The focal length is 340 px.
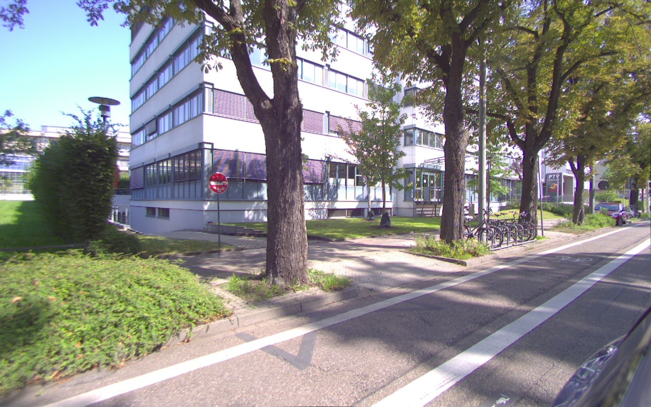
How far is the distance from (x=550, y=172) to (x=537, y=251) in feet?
163

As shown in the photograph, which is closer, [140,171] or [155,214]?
[155,214]

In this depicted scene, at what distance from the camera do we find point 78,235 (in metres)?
8.03

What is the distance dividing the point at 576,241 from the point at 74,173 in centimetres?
1600

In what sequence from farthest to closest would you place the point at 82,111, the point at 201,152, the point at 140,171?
the point at 140,171 → the point at 201,152 → the point at 82,111

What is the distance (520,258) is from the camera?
8807 mm

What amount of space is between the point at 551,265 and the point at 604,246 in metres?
5.22

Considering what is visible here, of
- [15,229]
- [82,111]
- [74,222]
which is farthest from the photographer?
[15,229]

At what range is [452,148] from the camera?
31.8 feet

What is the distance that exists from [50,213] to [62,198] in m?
3.28

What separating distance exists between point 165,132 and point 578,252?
22.2 metres

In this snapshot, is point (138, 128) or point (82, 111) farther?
point (138, 128)

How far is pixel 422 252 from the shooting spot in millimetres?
9510

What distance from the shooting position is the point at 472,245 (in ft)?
32.3

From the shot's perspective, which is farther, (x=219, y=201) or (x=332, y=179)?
(x=332, y=179)

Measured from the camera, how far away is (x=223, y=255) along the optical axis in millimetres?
8831

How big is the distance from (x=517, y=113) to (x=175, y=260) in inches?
529

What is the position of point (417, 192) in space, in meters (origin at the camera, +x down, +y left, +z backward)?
(-0.58, -7.59, -26.63)

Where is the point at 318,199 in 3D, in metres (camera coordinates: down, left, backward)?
(-0.01, 0.18, -22.12)

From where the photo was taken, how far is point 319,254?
9.15 meters

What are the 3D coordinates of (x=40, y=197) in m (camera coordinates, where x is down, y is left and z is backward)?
(-0.07, 9.39, -11.27)

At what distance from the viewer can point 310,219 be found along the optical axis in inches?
837

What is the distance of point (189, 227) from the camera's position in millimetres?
18736
